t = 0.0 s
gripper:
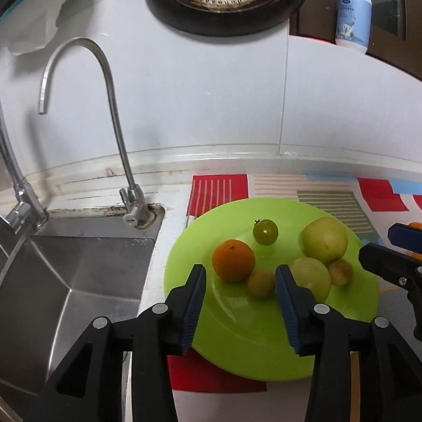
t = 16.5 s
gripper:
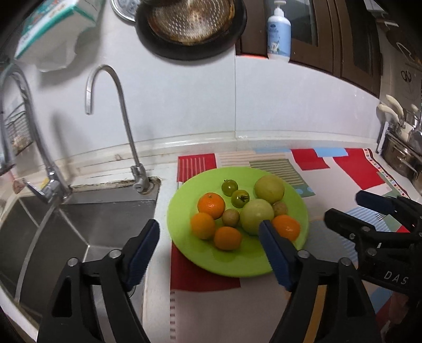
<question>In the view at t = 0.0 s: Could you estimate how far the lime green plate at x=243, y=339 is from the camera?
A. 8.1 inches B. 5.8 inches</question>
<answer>B. 5.8 inches</answer>
